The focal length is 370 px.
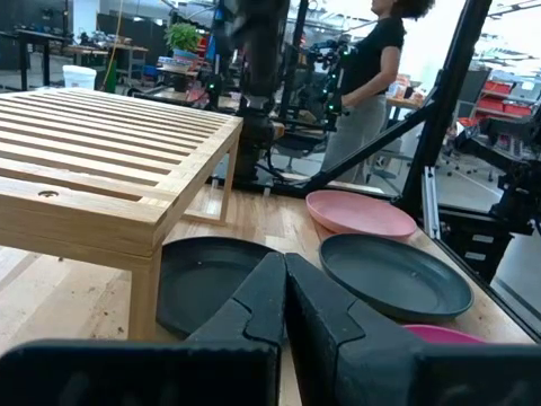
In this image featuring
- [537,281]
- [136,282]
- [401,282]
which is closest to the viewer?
[136,282]

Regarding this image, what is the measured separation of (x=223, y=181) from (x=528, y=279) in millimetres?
2935

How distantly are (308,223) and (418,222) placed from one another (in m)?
0.28

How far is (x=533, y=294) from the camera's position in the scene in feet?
8.42

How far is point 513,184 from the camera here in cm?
80.0

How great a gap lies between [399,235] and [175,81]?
200.9 centimetres

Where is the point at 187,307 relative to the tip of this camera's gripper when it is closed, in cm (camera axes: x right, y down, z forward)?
(-9.0, 8.6, 25.7)

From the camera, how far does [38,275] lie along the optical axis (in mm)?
374

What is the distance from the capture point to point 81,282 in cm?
37.8

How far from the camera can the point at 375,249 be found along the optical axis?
570 mm

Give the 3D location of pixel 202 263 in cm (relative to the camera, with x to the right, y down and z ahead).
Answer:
(-8.6, 7.5, 45.3)

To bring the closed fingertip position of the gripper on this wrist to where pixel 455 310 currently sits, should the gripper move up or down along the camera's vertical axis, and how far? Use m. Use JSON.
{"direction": "down", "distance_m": 0.107}

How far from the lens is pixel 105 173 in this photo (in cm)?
22.2

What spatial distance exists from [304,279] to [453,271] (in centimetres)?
49.9

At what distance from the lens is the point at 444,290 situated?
0.49 m

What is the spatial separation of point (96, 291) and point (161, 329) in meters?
0.10

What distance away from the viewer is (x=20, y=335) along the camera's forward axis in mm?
297

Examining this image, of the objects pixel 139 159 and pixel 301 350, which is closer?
pixel 301 350

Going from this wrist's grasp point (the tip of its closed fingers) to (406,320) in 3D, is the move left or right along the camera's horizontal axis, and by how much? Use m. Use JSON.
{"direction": "right", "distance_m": 0.149}

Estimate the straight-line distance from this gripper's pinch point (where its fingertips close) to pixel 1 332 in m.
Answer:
0.31

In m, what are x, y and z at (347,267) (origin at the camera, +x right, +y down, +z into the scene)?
(0.108, 0.091, 0.518)

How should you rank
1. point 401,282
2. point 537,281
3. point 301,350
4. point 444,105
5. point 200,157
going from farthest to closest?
point 537,281
point 444,105
point 401,282
point 200,157
point 301,350

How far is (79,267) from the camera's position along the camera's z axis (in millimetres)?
400

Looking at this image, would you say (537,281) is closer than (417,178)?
No

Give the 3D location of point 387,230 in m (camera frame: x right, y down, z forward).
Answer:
(0.217, 0.052, 0.694)

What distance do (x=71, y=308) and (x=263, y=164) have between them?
53.0 centimetres

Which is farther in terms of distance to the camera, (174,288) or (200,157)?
(174,288)
